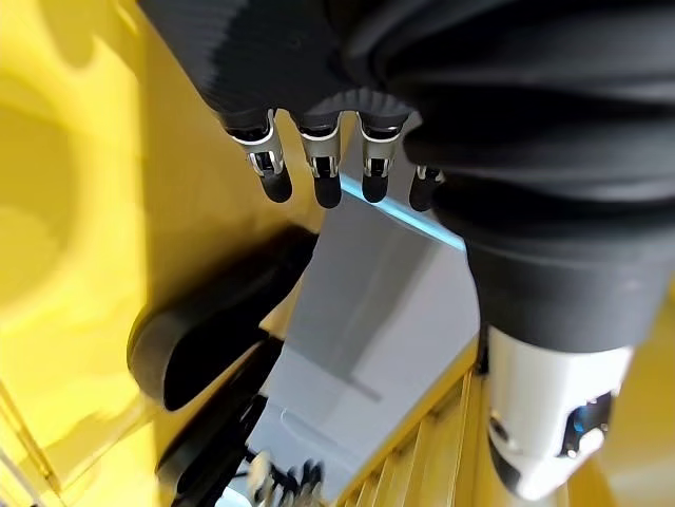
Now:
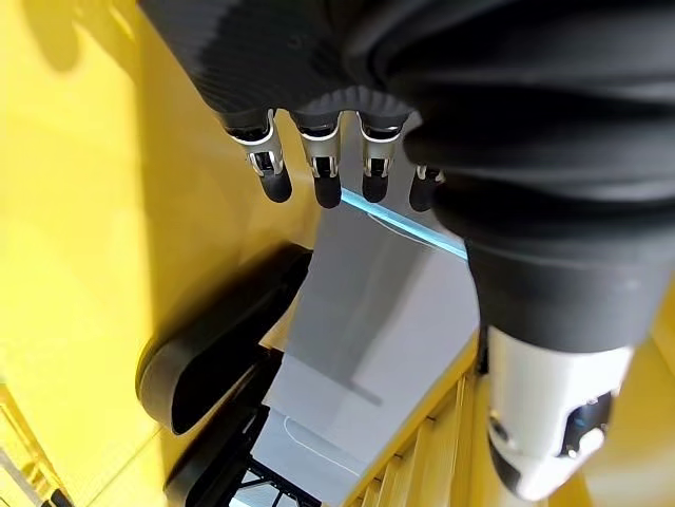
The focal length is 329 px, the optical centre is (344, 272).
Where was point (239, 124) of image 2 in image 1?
on the gripper
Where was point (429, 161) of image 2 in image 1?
on the gripper
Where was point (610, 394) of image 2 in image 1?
on the gripper
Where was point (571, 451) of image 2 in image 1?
on the gripper
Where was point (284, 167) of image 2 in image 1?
on the gripper
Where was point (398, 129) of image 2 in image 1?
on the gripper
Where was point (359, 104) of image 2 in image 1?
on the gripper
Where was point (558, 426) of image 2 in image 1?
on the gripper
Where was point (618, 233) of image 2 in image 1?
on the gripper
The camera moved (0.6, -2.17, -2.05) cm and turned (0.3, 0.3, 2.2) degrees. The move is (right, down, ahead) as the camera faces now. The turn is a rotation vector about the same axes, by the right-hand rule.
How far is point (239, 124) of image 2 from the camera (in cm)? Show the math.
Match in image 1: it moves with the camera, so can't triangulate
Depth by eye ~ 11.0 cm
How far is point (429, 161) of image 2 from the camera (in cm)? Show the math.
Match in image 1: it moves with the camera, so can't triangulate
Depth by eye ~ 6.2 cm
